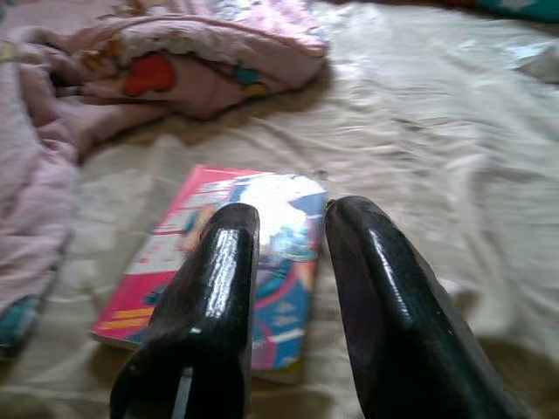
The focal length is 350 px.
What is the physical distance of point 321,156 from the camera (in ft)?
1.396

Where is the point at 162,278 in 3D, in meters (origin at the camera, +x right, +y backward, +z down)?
(-0.091, -0.275, 0.056)

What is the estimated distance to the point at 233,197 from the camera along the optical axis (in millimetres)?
347

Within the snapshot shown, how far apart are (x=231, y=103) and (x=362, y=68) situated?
254 millimetres

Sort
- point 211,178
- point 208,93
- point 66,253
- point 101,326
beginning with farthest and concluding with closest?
point 208,93 → point 211,178 → point 66,253 → point 101,326

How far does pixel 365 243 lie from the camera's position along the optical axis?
71 mm

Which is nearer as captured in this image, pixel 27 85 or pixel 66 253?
pixel 66 253

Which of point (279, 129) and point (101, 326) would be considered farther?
point (279, 129)

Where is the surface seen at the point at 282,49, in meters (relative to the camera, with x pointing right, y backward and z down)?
(0.005, -0.493, -0.221)

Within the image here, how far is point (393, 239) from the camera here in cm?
7.0

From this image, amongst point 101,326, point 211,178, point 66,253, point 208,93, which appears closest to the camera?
point 101,326

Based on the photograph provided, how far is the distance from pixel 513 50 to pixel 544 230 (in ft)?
1.667

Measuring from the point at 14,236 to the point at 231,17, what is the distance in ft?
2.198

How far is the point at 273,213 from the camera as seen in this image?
328 mm

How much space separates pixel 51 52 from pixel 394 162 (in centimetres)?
43.5

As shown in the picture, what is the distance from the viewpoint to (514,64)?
0.616 meters

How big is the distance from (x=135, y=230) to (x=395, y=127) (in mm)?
345

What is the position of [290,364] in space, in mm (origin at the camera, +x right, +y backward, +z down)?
(7, -221, 99)

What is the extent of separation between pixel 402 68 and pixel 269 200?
409mm

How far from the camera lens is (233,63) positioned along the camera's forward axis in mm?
462

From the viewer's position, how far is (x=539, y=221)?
342 mm

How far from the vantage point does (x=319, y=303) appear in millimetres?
275

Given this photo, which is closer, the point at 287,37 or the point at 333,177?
the point at 333,177
